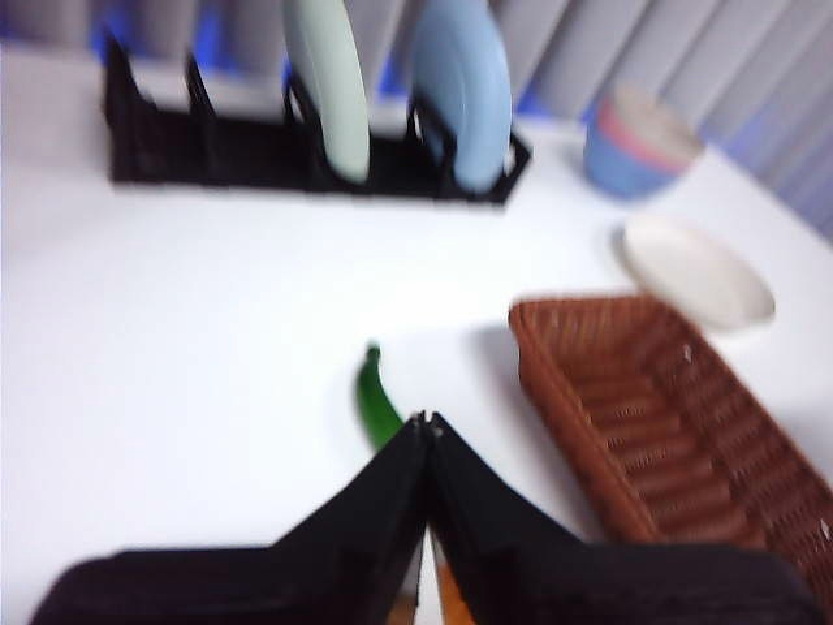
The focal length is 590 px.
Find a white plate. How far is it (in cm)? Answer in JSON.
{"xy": [696, 267], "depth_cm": 75.2}
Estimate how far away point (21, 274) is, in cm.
39.3
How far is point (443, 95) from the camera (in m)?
0.599
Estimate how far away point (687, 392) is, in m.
0.498
